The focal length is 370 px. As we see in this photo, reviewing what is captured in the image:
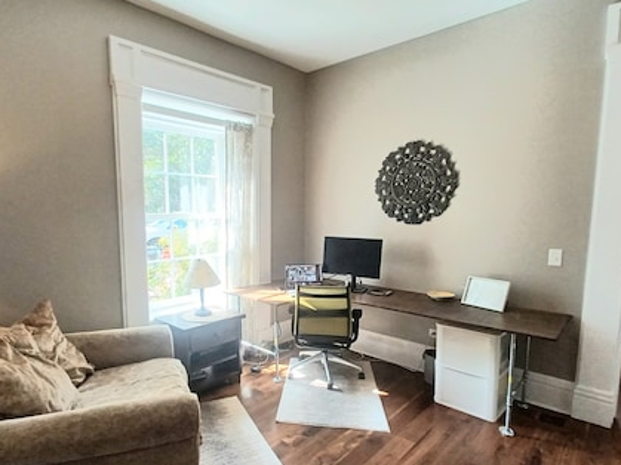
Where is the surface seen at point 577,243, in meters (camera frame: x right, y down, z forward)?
(1.77, 0.09, 2.74)

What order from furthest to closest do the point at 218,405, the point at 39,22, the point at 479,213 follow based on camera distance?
the point at 479,213 > the point at 218,405 > the point at 39,22

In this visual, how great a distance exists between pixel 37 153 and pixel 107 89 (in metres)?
0.65

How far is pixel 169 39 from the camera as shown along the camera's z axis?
9.19 feet

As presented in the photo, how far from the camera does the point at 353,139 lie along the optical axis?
3.78 metres

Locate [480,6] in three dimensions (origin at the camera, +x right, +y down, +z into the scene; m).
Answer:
(1.19, -1.61, 2.91)

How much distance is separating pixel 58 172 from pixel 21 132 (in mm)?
290

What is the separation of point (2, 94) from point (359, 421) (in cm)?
300

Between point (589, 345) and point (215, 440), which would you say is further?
point (589, 345)

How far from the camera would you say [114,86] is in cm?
247

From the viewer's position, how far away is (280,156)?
3.88 metres

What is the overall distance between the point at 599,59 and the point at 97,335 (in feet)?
12.0

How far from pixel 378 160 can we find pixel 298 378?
210 cm

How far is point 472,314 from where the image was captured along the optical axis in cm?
279

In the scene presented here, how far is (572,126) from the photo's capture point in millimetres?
2750

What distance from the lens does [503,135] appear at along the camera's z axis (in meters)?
3.00

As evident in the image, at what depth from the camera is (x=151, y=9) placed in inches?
106

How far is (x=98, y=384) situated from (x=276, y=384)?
144 centimetres

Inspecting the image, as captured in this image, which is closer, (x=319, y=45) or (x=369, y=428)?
(x=369, y=428)

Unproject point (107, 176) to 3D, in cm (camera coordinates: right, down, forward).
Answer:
(-143, -38, 247)

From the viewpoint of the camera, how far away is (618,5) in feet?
8.32

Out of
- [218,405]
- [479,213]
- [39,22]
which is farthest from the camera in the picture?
[479,213]

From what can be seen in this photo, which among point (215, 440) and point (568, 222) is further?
point (568, 222)
